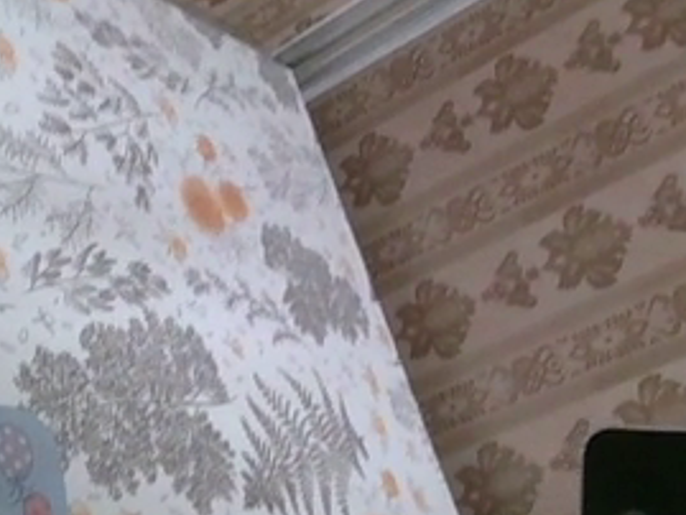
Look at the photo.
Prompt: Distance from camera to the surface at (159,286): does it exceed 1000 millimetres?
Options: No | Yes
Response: No

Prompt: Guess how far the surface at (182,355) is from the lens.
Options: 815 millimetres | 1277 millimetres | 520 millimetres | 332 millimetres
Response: 520 millimetres

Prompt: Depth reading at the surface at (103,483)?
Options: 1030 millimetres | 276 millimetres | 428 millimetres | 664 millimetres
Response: 428 millimetres

